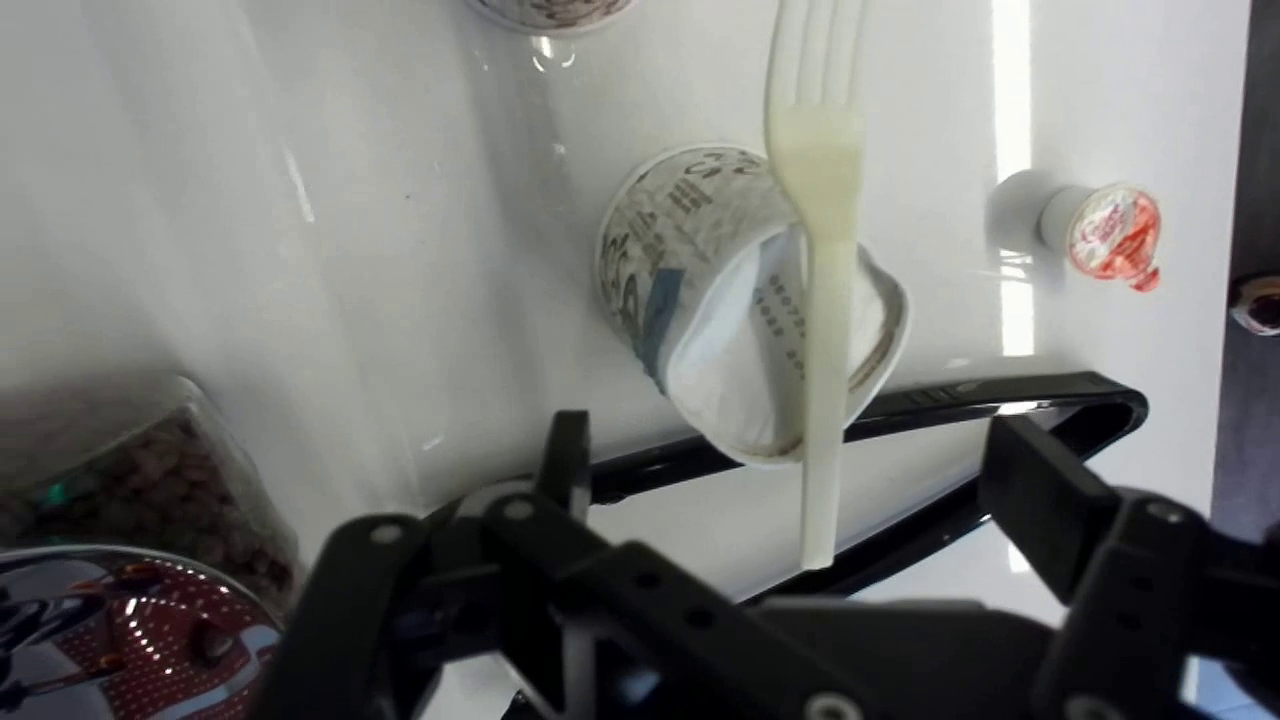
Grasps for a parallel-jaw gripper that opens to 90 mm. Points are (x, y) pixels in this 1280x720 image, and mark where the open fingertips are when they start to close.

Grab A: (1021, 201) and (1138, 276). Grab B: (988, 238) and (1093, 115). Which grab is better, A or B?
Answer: A

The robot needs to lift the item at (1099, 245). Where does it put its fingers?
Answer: [[1060, 297], [1115, 153]]

